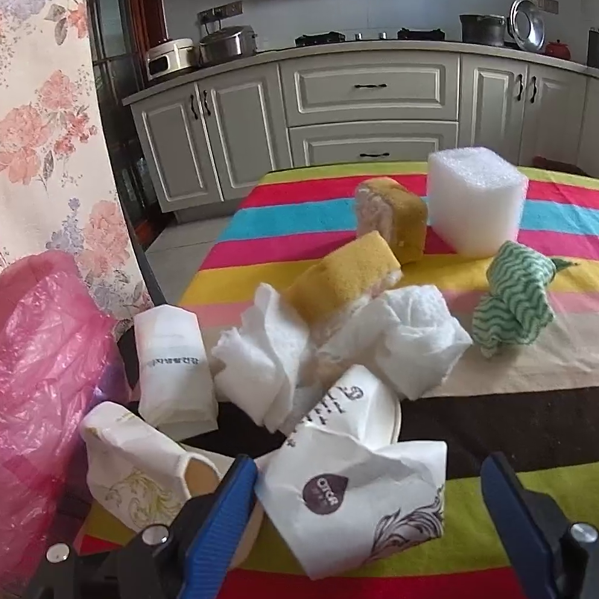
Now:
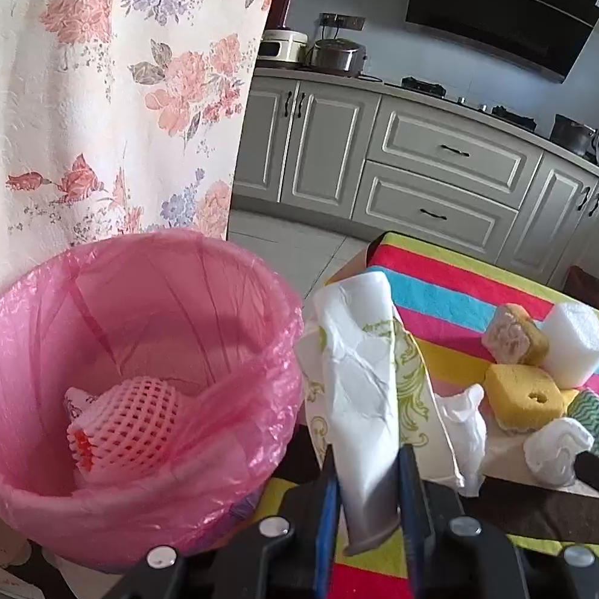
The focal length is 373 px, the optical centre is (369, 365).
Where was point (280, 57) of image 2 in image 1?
[172, 68]
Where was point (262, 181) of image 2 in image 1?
[199, 187]
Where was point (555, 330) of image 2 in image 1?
[437, 187]
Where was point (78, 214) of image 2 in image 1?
out of view
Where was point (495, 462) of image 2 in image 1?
hidden
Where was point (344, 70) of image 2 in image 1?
[236, 54]
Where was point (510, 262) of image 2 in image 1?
hidden
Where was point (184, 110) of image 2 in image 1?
[30, 157]
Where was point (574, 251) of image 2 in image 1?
[530, 143]
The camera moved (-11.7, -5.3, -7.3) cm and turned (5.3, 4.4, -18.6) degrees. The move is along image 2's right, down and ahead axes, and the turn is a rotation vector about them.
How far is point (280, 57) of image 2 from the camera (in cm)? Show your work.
Same point in image 1: (172, 68)
Lens distortion: too large to triangulate
Depth by eye ~ 132.0 cm
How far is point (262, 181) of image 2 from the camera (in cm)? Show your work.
Same point in image 1: (199, 187)
Lens distortion: too large to triangulate
Depth by eye ~ 167.5 cm
